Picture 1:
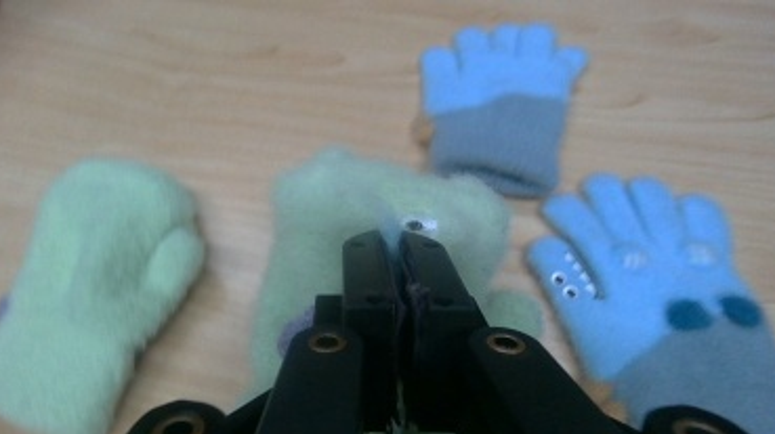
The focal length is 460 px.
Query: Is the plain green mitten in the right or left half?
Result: left
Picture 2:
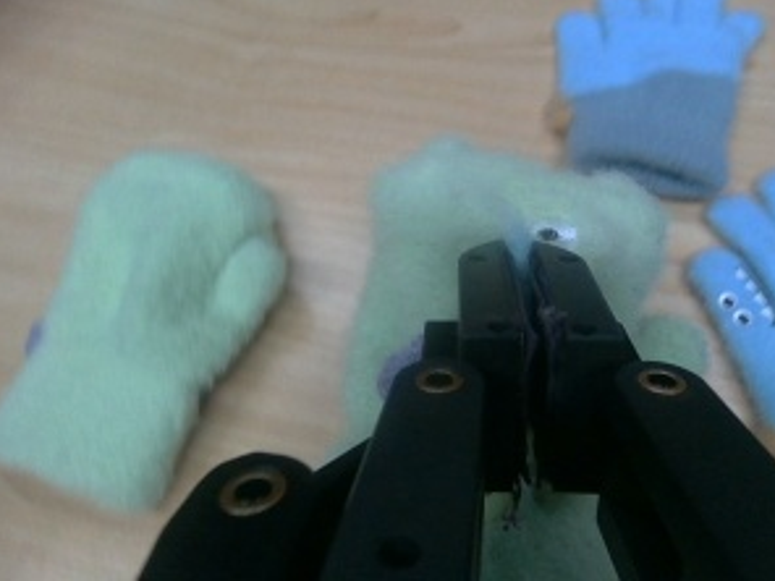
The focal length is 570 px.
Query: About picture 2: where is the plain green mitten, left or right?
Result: left
